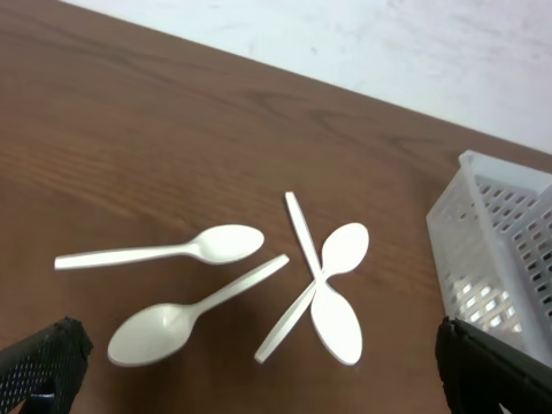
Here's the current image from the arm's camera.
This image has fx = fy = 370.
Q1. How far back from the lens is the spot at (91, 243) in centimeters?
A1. Around 30.2 centimeters.

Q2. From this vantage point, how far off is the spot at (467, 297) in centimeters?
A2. It's about 32.8 centimeters away.

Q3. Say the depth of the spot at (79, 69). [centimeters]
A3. Roughly 44.8 centimeters.

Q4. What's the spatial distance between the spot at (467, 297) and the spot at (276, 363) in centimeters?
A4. approx 17.5 centimeters

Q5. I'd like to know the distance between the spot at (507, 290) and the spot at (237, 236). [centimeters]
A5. Estimated: 21.4 centimeters.

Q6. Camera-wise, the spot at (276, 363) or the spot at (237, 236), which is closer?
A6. The spot at (276, 363), it seems.

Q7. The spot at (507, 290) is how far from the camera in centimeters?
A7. It's roughly 28.0 centimeters from the lens.

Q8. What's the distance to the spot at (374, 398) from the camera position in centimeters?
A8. Maybe 28.4 centimeters.

